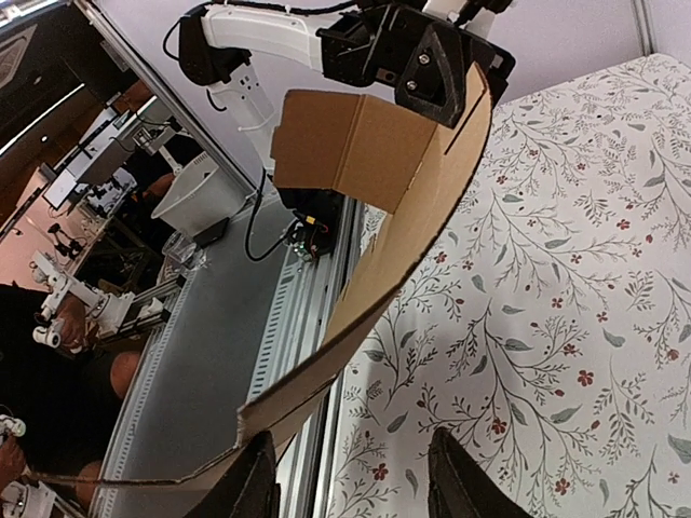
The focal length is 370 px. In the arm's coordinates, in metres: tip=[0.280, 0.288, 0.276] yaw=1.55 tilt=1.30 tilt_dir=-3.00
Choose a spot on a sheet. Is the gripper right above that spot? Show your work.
Sheet: pixel (536, 337)
Going straight down, the gripper lands at: (508, 507)
Gap right in the picture: about 0.069 m
Gap up in the picture: about 0.162 m
Picture right, in the arm's axes = (cos(yaw), sin(yaw)) = (cos(1.55), sin(1.55)) = (0.021, 1.000)
Picture up, in the arm's axes = (-sin(yaw), cos(yaw)) = (-1.000, 0.021)
Move = gap right * picture right + gap up * picture up = 0.069 * (0.021, 1.000) + 0.162 * (-1.000, 0.021) = (-0.161, 0.072) m
Goal = tip + move = (0.280, 0.288) + (-0.161, 0.072) = (0.119, 0.360) m
Length of the move = sqrt((-0.161)^2 + 0.072^2) = 0.176 m
Lined up (within 0.02 m)? 0.176 >= 0.02, so no
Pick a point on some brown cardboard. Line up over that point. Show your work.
Brown cardboard: pixel (361, 146)
Going straight down, the gripper lands at: (508, 507)
Gap right in the picture: about 0.006 m, ignoring height (the point only appears left of the landing spot because of the viewpoint)
Gap up in the picture: about 0.195 m
Picture right, in the arm's axes = (cos(yaw), sin(yaw)) = (cos(1.55), sin(1.55)) = (0.021, 1.000)
Picture up, in the arm's axes = (-sin(yaw), cos(yaw)) = (-1.000, 0.021)
Move = gap right * picture right + gap up * picture up = 0.006 * (0.021, 1.000) + 0.195 * (-1.000, 0.021) = (-0.195, 0.010) m
Goal = tip + move = (0.280, 0.288) + (-0.195, 0.010) = (0.085, 0.298) m
Length of the move = sqrt((-0.195)^2 + 0.010^2) = 0.195 m
Lined up to begin with (within 0.02 m)? 0.195 >= 0.02, so no
